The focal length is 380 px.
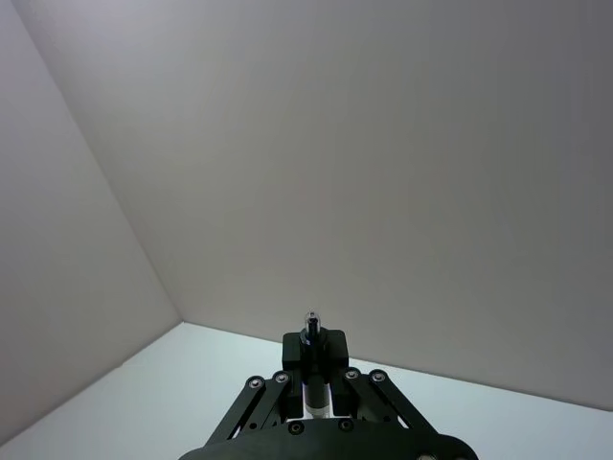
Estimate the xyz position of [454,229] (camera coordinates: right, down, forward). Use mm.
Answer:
(151, -1, 376)

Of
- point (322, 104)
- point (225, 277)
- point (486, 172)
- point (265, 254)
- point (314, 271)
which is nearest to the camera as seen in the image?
point (486, 172)

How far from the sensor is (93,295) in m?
0.766

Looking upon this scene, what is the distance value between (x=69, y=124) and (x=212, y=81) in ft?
1.350

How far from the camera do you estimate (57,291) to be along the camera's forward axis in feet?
2.353

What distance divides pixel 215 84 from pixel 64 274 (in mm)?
500

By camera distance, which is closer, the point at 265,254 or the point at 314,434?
the point at 314,434

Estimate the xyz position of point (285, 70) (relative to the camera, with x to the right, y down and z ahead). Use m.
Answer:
(-0.019, -0.178, 0.418)

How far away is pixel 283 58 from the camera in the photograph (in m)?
0.413

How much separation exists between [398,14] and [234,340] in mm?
628

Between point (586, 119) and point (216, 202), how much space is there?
1.617ft

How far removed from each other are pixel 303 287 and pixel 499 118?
368 millimetres

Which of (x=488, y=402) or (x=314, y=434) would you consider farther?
(x=488, y=402)

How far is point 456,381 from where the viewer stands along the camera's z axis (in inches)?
17.92

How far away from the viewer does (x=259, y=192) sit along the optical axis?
0.543 metres

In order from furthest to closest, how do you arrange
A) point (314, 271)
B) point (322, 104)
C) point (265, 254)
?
point (265, 254) → point (314, 271) → point (322, 104)

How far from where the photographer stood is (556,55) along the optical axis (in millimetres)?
264

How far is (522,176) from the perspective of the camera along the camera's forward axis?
314 mm

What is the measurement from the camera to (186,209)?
27.13 inches

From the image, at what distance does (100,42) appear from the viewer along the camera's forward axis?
24.02 inches

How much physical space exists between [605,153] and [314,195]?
11.47 inches

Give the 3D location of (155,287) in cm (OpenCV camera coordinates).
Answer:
(-34.0, 13.0, 86.6)

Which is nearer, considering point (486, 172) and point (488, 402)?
point (486, 172)
